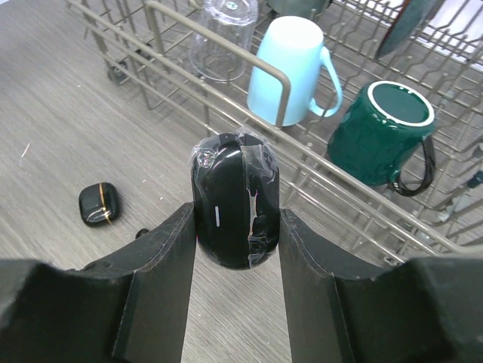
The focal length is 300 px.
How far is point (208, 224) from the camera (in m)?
0.129
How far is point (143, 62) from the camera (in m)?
0.294
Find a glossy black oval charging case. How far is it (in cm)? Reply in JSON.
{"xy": [235, 181], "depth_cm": 12.2}
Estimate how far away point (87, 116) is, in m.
0.419
